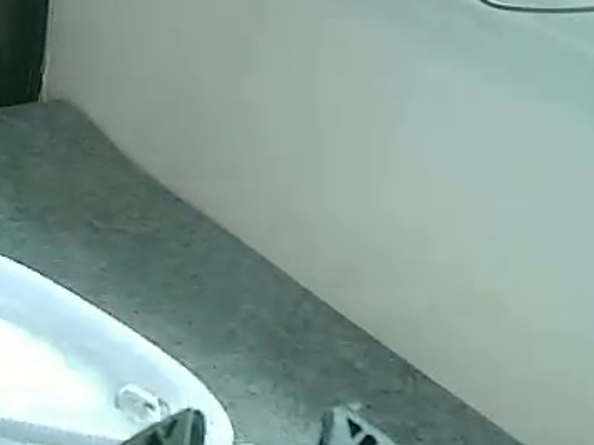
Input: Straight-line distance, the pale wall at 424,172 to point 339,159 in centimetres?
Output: 6.7
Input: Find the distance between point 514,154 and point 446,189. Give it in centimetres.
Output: 5.0
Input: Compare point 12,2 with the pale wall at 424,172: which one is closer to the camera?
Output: pale wall at 424,172
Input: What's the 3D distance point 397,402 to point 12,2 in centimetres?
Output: 49.5
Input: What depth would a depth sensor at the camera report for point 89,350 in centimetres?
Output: 18.8
